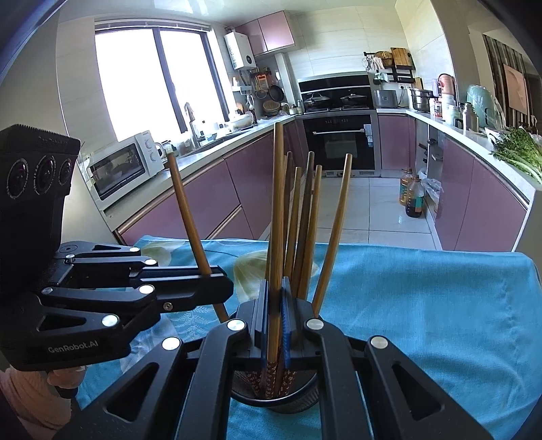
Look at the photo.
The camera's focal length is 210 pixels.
The range from the camera to the spot at (350, 206) is 5.8 ft.
The range from the camera to the spot at (249, 184) is 4.5 ft.
The range from the camera to the spot at (431, 232) is 4.0 ft.
The range from the camera to the spot at (159, 90) is 4.1 ft.
The range from the camera to the spot at (257, 319) is 0.3 ft.
The range from the camera to the spot at (363, 108) is 5.6 ft.
The picture puts the spot at (366, 264) at a depth of 0.9 ft.
